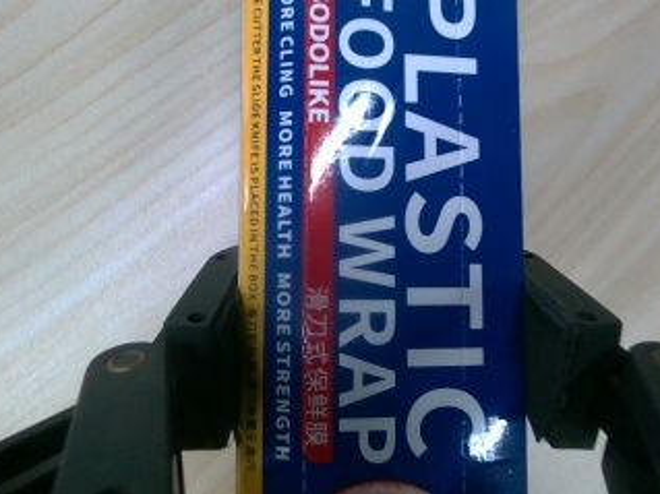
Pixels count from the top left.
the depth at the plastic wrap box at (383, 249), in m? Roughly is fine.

That's 0.09 m.

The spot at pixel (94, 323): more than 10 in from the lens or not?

no

